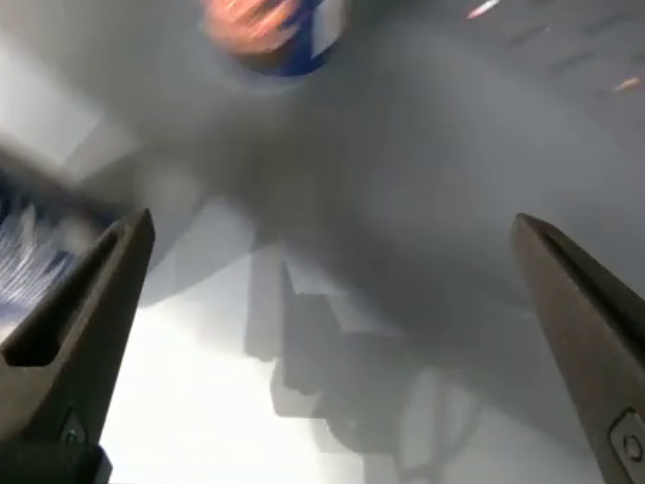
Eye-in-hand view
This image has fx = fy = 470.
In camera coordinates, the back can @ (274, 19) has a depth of 9 inches.
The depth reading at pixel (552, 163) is 10 inches.
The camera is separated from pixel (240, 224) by 10 inches.
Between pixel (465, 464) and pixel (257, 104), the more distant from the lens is pixel (257, 104).
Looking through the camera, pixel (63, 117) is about 10 inches away.
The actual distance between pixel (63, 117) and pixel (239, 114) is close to 4 inches.
